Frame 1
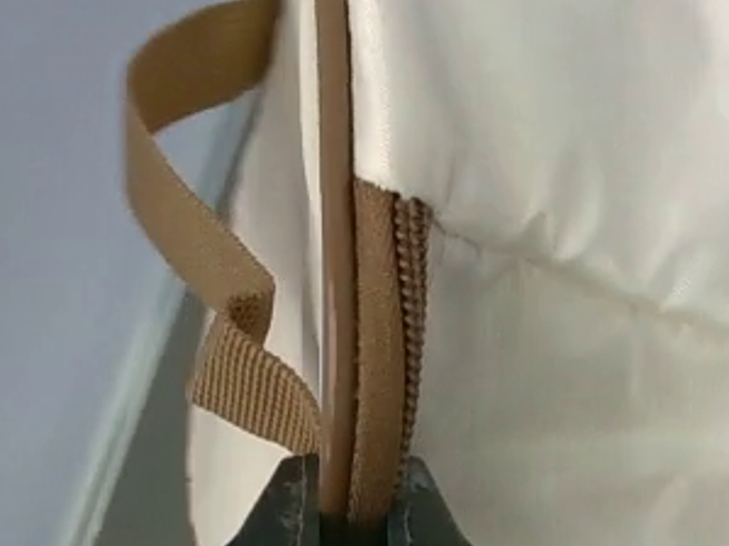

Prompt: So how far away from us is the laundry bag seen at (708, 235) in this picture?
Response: Approx. 0.256 m

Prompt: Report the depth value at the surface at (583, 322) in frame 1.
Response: Approx. 0.250 m

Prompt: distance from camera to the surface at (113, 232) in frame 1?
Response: Approx. 0.536 m

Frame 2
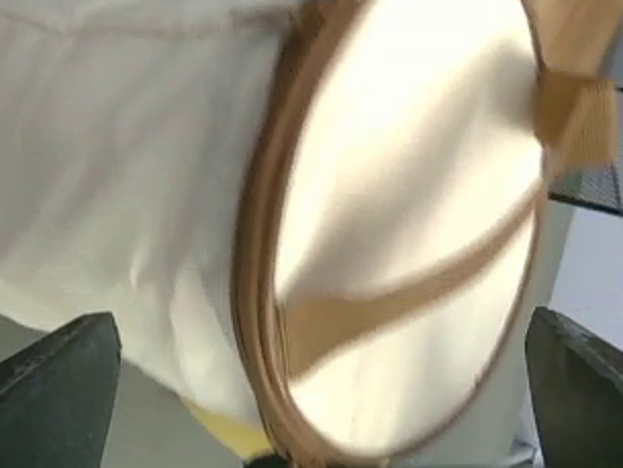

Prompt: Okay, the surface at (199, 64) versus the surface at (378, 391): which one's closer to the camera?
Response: The surface at (199, 64)

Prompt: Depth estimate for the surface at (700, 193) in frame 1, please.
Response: Approx. 0.254 m

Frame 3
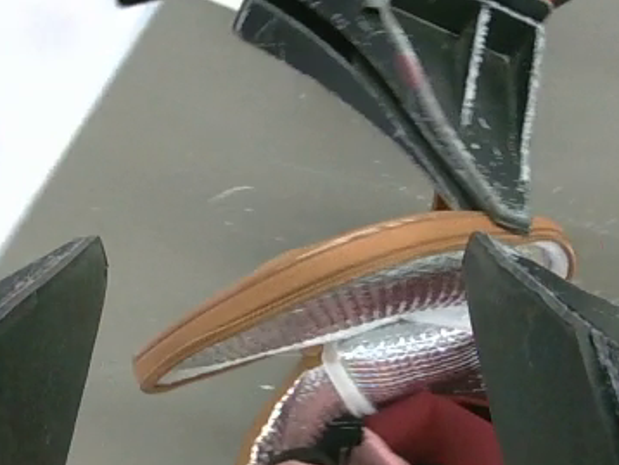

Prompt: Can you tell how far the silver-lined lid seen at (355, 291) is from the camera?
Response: Approx. 0.203 m

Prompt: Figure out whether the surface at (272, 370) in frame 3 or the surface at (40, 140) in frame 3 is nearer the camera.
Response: The surface at (272, 370) in frame 3

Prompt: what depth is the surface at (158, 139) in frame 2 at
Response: Approx. 0.211 m

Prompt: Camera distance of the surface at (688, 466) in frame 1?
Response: Approx. 0.258 m

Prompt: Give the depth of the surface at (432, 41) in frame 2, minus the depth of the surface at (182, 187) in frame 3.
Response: -0.388 m

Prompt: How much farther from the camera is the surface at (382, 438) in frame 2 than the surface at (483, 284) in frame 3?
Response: 0.113 m

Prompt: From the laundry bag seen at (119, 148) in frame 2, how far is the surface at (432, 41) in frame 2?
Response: Approx. 0.091 m

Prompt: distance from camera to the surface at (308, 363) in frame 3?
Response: Approx. 0.354 m

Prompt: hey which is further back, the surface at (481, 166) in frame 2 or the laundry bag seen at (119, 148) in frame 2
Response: The surface at (481, 166) in frame 2

